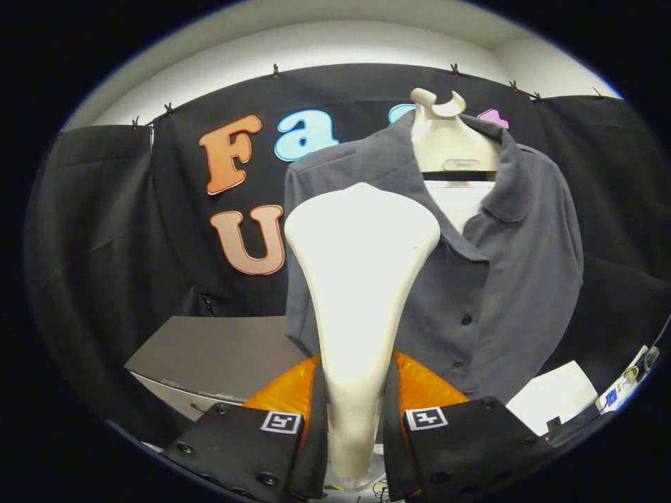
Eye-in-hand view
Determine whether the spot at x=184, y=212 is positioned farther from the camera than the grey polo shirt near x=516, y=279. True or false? true
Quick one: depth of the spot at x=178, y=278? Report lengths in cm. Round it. 97
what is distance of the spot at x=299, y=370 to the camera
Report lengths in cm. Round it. 11
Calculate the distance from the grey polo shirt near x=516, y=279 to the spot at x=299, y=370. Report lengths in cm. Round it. 28
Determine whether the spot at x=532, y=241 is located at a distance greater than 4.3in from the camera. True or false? true
